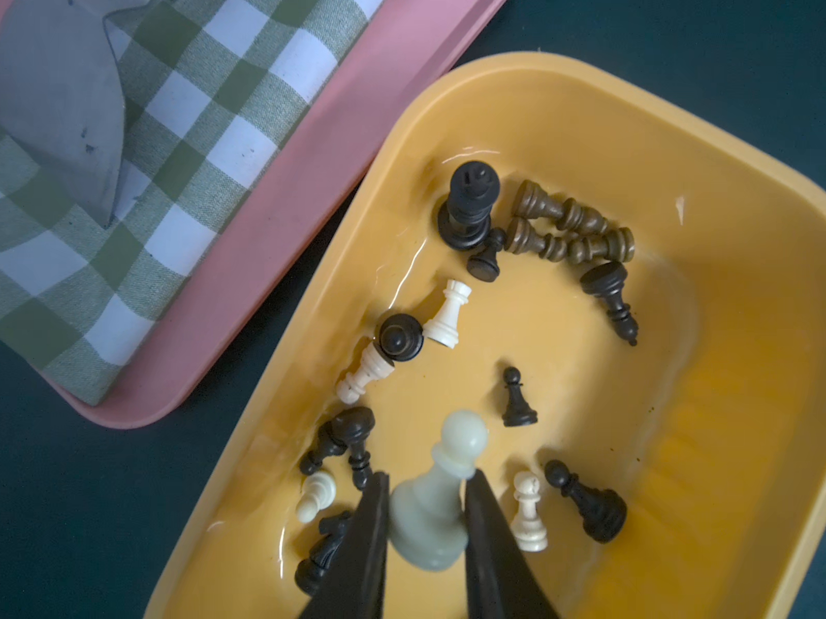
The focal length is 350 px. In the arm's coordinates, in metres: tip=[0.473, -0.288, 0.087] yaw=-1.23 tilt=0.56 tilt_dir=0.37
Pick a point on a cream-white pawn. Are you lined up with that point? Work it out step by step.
Cream-white pawn: pixel (433, 514)
Where the gripper would land: (426, 497)
Error right in the picture ≈ 0.002 m
Error up in the picture ≈ 0.000 m
Picture right, in the arm's axes = (cos(yaw), sin(yaw)) = (cos(-1.23), sin(-1.23)) = (0.334, -0.942)
Picture up, in the arm's axes = (-sin(yaw), cos(yaw)) = (0.942, 0.334)
Move = error right × picture right + error up × picture up = 0.002 × (0.334, -0.942) + 0.000 × (0.942, 0.334) = (0.001, -0.002) m
Goal = tip + move = (0.473, -0.288) + (0.001, -0.002) = (0.474, -0.290) m
Length of the move = √(0.001² + (-0.002)²) = 0.002 m
Lined up (within 0.02 m)? 0.002 < 0.02, so yes
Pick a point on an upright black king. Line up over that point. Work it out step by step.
Upright black king: pixel (471, 202)
Where the gripper would land: (426, 497)
Error right in the picture ≈ 0.016 m
Error up in the picture ≈ 0.084 m
Picture right, in the arm's axes = (cos(yaw), sin(yaw)) = (cos(-1.23), sin(-1.23)) = (0.334, -0.942)
Picture up, in the arm's axes = (-sin(yaw), cos(yaw)) = (0.942, 0.334)
Move = error right × picture right + error up × picture up = 0.016 × (0.334, -0.942) + 0.084 × (0.942, 0.334) = (0.084, 0.013) m
Goal = tip + move = (0.473, -0.288) + (0.084, 0.013) = (0.557, -0.275) m
Length of the move = √(0.084² + 0.013²) = 0.085 m
Lined up already (within 0.02 m)? 0.085 ≥ 0.02, so no
